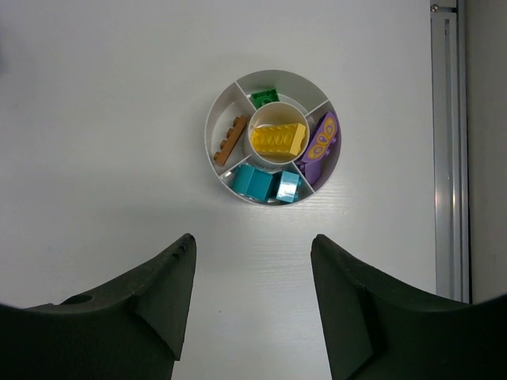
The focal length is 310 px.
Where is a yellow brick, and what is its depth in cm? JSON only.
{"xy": [280, 142], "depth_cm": 31.6}
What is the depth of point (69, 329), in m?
0.048
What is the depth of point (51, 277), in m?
0.390
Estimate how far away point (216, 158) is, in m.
0.356
